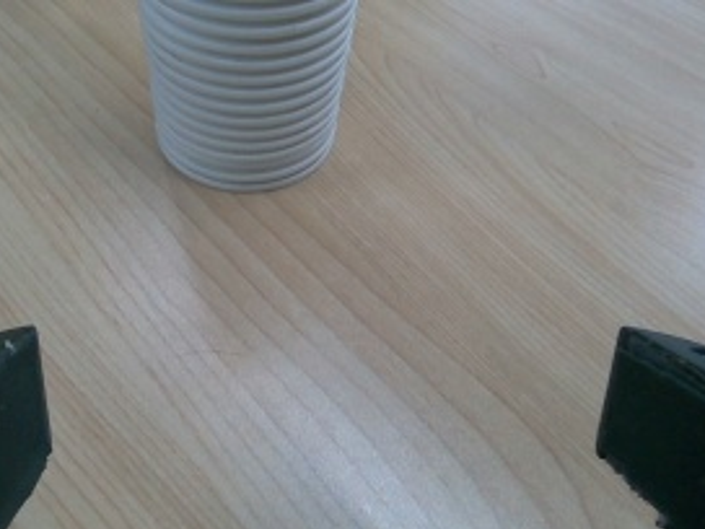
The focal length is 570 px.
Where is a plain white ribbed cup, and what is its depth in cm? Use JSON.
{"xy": [247, 58], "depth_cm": 16.9}
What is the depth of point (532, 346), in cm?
18.5
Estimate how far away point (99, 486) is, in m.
0.156
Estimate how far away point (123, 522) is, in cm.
15.1
